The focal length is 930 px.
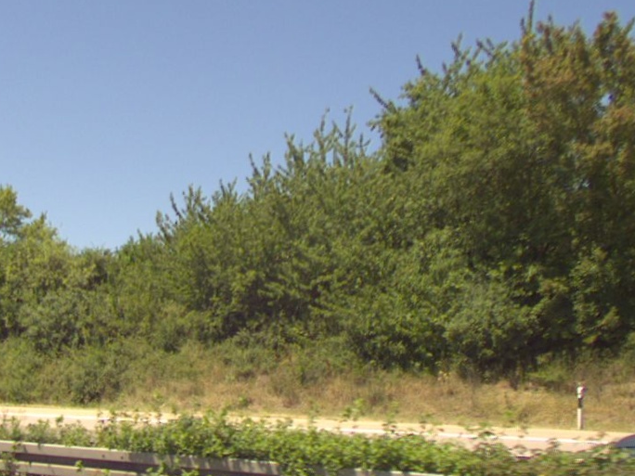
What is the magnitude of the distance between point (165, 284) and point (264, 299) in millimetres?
5933

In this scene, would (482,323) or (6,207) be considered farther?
(6,207)

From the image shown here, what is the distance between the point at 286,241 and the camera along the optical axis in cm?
3506

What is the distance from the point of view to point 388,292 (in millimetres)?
32679

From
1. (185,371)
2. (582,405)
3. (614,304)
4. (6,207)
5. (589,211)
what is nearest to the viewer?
(582,405)

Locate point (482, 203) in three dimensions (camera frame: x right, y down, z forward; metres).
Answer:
(5.00, -0.97, 31.95)

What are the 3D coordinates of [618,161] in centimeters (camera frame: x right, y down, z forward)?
(780, -187, 2817)

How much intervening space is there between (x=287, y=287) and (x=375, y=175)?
4.92 m

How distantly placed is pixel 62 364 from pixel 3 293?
5.26 metres

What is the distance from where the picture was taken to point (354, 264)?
33.4m

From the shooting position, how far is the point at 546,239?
30.1m

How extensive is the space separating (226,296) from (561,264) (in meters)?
11.5

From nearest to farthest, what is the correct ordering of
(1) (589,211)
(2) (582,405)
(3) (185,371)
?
(2) (582,405) → (1) (589,211) → (3) (185,371)

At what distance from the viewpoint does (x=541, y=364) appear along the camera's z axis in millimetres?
30095

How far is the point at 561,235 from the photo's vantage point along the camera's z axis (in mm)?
30252

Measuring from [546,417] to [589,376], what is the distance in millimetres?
2077

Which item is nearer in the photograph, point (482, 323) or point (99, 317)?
point (482, 323)

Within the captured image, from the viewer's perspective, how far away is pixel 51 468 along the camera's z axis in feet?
27.6

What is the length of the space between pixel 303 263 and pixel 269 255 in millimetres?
1312

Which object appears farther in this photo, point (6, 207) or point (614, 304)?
point (6, 207)

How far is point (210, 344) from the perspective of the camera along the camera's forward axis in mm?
35603

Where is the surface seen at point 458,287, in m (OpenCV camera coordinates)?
(4.20, 1.56, 30.76)

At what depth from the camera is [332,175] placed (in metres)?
37.6
